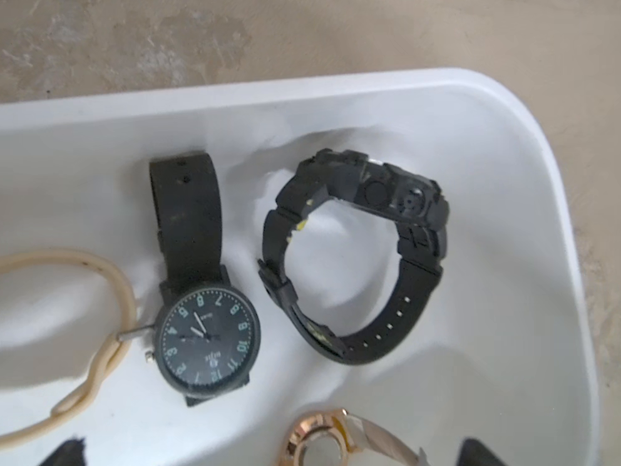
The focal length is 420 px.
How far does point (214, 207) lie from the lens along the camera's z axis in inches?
5.36

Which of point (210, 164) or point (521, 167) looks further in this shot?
point (521, 167)

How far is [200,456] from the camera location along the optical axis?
0.531ft

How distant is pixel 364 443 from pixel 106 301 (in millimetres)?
119

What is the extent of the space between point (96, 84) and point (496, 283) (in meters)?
0.18

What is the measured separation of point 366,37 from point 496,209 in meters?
0.10

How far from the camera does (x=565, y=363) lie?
0.17 m

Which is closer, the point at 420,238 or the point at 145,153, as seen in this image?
the point at 145,153

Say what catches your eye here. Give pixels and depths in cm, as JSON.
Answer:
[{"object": "rose-gold watch", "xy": [317, 456], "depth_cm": 18.3}, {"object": "white storage box", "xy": [564, 245], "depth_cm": 17.0}]

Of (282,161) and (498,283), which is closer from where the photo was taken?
(282,161)

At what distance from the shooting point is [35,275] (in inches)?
5.32

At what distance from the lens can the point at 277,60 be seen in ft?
0.61

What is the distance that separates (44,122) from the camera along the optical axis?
0.09m

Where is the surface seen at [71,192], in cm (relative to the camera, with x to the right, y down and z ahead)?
(-8.3, -1.3, 13.7)

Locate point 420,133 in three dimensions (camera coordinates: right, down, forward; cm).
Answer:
(4.5, -3.9, 17.9)

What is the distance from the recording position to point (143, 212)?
15.3 cm

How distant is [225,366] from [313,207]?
66mm

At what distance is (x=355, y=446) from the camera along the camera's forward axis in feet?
0.62
